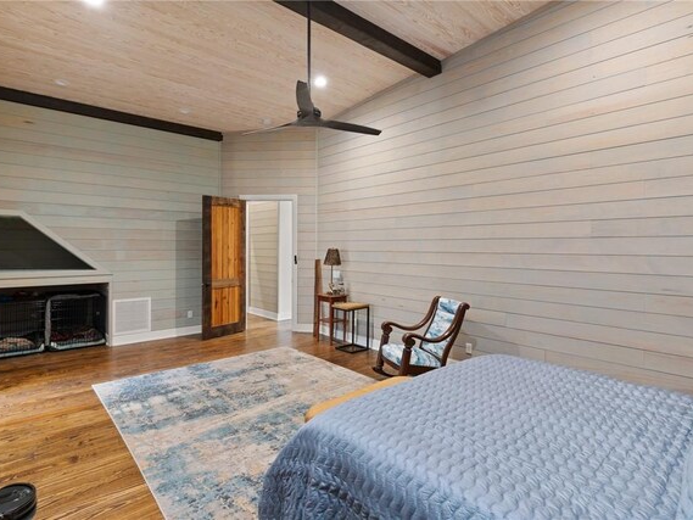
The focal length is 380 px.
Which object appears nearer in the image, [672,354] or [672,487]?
[672,487]

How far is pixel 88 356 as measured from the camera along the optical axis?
4681 mm

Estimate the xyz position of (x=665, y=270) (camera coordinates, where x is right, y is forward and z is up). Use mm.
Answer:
(2210, 2724, -76)

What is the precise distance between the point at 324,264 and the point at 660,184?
154 inches

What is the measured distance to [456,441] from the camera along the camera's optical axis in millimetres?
1321

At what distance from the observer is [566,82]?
3.19 metres

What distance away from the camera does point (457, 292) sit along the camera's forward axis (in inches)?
160

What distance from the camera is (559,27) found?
323cm

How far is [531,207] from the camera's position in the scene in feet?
11.3

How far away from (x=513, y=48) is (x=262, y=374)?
4.00 metres

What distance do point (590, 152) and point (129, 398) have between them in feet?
14.4

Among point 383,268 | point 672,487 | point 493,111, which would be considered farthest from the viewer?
point 383,268

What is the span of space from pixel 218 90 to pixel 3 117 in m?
2.62

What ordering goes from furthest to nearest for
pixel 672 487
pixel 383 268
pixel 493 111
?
pixel 383 268 > pixel 493 111 > pixel 672 487

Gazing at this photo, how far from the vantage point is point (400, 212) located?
15.4 feet

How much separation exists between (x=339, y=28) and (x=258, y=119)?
105 inches

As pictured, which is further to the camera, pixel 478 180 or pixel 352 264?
pixel 352 264

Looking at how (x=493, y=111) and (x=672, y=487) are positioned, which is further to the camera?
(x=493, y=111)

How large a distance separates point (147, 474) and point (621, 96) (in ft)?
13.6

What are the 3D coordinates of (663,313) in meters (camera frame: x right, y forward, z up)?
(2.21, 2.74, -0.37)

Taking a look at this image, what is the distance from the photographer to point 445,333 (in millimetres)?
3633

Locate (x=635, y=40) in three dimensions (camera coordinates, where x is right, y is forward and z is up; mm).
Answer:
(2087, 2837, 1589)

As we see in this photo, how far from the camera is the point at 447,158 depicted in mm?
4138
